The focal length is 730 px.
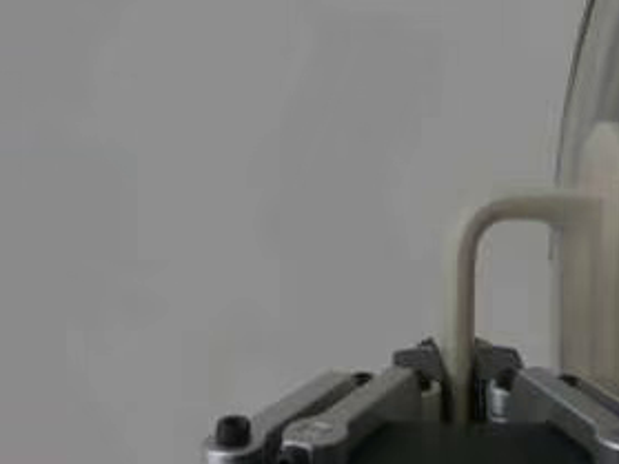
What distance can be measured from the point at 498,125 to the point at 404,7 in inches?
4.16

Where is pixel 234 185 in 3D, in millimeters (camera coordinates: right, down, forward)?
(-50, -33, 514)

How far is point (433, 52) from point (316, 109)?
9.2 centimetres

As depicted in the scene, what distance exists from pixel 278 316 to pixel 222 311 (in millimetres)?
37

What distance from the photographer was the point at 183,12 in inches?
20.11

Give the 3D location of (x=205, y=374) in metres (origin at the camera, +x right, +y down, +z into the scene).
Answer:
(-0.068, 0.095, 0.518)

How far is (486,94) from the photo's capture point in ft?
1.635

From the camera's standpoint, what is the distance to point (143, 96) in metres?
0.517

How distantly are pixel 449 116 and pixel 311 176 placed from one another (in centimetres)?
10.5

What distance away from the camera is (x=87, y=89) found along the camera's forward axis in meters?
0.520

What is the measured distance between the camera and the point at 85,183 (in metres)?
0.523

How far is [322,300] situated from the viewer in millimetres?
512

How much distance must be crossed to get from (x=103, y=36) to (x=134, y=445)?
0.906 feet

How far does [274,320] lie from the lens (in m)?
0.514

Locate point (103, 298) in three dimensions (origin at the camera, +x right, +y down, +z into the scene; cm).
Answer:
(-13.6, 4.3, 52.2)

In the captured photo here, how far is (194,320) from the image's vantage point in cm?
51.7

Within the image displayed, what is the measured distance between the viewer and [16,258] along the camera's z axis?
0.531 meters

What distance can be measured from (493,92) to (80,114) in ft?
0.934
